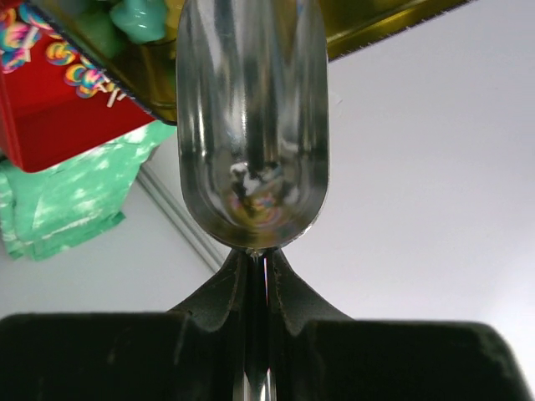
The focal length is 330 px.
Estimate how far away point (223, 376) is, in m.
0.051
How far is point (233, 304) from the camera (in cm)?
8.0
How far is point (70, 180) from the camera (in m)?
0.426
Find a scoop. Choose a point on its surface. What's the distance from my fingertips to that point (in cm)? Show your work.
Where the fingertips would meet: at (259, 247), depth ~ 14.9 cm
Scoop: at (252, 56), depth ~ 11.7 cm
Ahead = object depth - fingertip depth = 11.7 - 14.9 = -3.2 cm
Right of the fingertips ~ -0.2 cm
Down from the fingertips ~ -7.3 cm
Distance = sqrt(ahead**2 + right**2 + down**2) = sqrt((-3.2)**2 + (-0.2)**2 + (-7.3)**2) = 8.0 cm
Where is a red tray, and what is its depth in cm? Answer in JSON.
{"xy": [48, 125], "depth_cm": 31.0}
